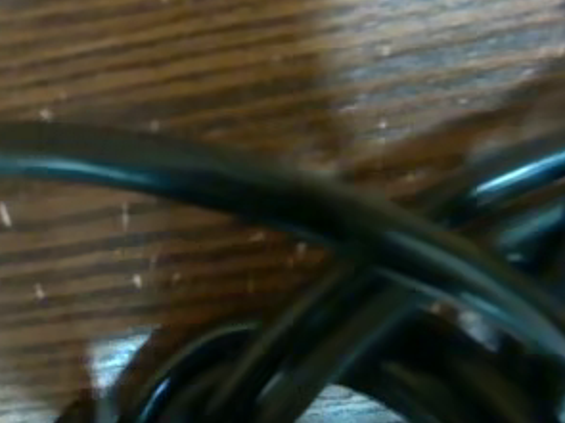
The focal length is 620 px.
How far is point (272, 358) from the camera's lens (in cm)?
7.9

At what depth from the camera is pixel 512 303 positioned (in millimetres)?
79

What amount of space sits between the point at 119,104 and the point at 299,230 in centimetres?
2.7

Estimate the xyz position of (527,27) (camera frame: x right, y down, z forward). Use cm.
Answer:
(2.7, -2.1, 7.5)

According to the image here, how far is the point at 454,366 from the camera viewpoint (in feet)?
0.277

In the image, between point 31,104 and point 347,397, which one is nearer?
point 31,104

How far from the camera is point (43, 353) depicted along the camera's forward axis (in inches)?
3.32

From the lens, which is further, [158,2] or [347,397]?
[347,397]

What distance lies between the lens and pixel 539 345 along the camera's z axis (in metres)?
0.083

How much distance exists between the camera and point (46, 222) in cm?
7.6

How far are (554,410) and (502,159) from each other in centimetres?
3.4

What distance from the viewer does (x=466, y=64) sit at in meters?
0.076

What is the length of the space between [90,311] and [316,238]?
0.032 metres

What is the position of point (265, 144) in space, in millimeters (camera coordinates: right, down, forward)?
(-2, -8, 76)

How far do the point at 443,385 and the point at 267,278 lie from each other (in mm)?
26

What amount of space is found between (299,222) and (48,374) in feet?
0.140

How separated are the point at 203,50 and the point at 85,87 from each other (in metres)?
0.014

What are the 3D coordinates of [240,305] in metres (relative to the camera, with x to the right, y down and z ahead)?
(-0.006, 0.013, 0.086)

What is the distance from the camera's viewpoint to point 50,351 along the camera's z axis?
3.32 inches

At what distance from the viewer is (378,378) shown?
0.276 feet
